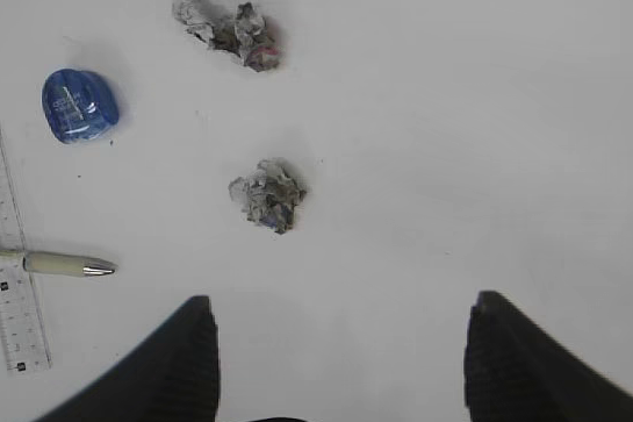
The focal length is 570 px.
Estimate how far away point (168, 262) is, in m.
0.35
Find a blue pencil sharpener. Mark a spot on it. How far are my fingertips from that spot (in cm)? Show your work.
Where the fingertips would meet: at (338, 310), depth: about 12.1 cm
Blue pencil sharpener: at (79, 105), depth: about 32.7 cm
Ahead = object depth - fingertip depth = 32.7 - 12.1 = 20.6 cm
Right of the fingertips: about -14.9 cm
Down from the fingertips: about -7.4 cm
Total distance = sqrt(ahead^2 + right^2 + down^2) = sqrt(20.6^2 + (-14.9)^2 + (-7.4)^2) = 26.5 cm
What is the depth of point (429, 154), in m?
0.32
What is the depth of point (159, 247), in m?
0.35
